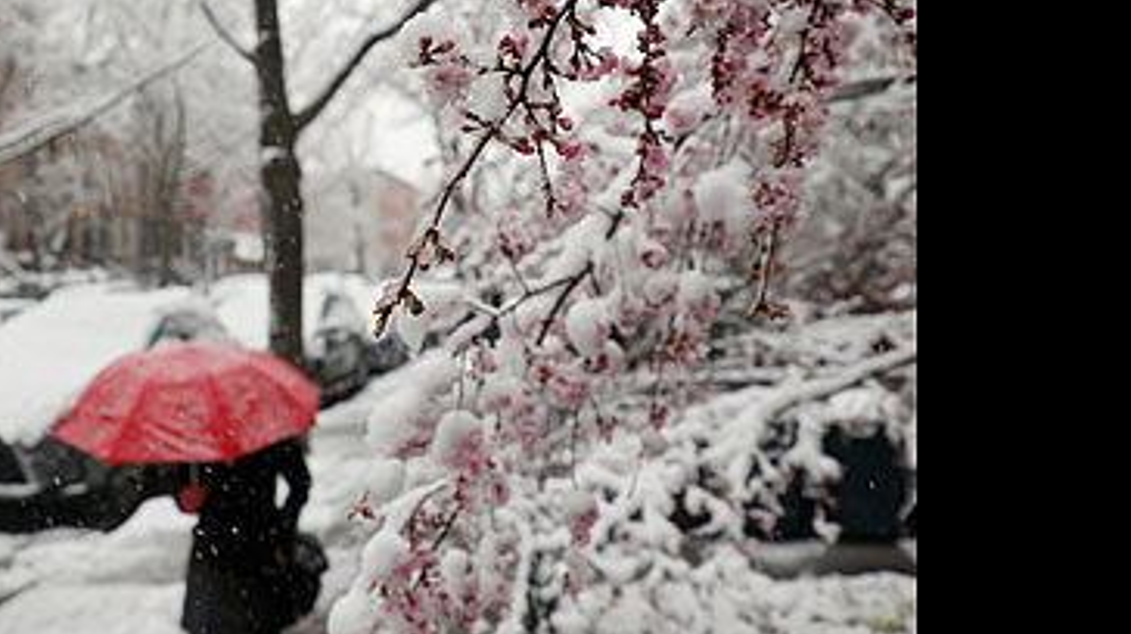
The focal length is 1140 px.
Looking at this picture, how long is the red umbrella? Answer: Around 0.99 meters.
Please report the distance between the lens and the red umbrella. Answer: Around 4.29 meters.
